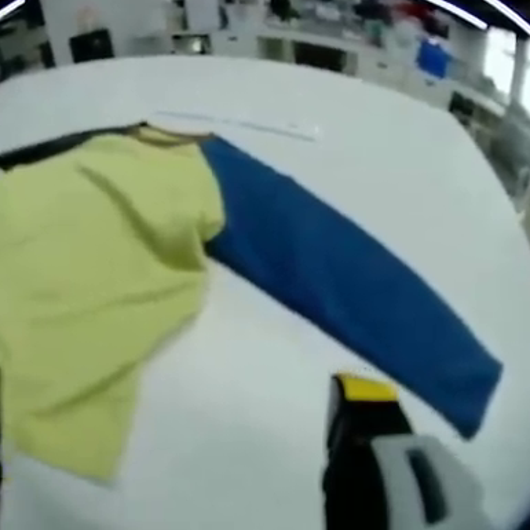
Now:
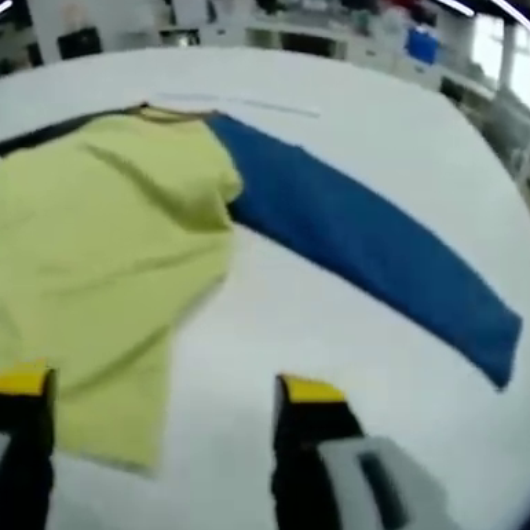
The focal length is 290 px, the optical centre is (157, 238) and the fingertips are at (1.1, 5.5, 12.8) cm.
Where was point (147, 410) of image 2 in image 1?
[114, 433]
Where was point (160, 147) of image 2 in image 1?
[150, 174]
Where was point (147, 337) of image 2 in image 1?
[121, 368]
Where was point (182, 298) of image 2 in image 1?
[153, 335]
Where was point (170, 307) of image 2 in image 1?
[141, 343]
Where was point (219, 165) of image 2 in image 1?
[204, 198]
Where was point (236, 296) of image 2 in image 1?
[204, 336]
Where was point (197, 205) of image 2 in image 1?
[176, 242]
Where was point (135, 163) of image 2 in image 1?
[124, 190]
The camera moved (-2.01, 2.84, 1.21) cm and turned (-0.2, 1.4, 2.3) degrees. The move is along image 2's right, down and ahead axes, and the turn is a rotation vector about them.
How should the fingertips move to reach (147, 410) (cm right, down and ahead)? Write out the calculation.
In image 1: (114, 433)
Lens distortion: too large to triangulate
Depth by eye ≈ 13.3 cm
Right of the camera ≈ -0.5 cm
Down from the camera ≈ 9.0 cm
Offset = (right, down, depth) - fingertips = (-0.5, 9.0, 13.3) - (1.1, 5.5, 12.8) = (-1.6, 3.5, 0.5) cm
Would closing now pinch that exact spot? no
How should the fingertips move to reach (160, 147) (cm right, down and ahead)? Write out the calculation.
In image 1: (150, 174)
Lens distortion: too large to triangulate
Depth by eye ≈ 32.0 cm
Right of the camera ≈ 0.3 cm
Down from the camera ≈ -10.4 cm
Offset = (right, down, depth) - fingertips = (0.3, -10.4, 32.0) - (1.1, 5.5, 12.8) = (-0.8, -15.9, 19.2) cm
Would closing now pinch that exact spot? no
